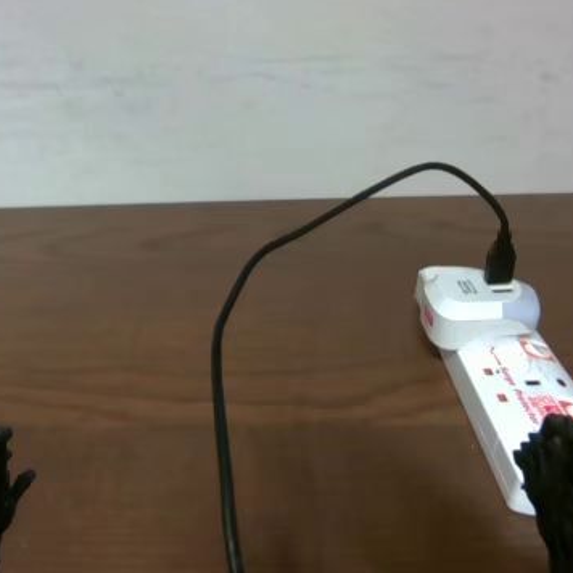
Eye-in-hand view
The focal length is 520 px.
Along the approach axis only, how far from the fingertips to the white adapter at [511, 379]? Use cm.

Approximately 18cm

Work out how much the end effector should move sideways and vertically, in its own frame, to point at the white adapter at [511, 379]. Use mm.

Right by 148mm and down by 109mm

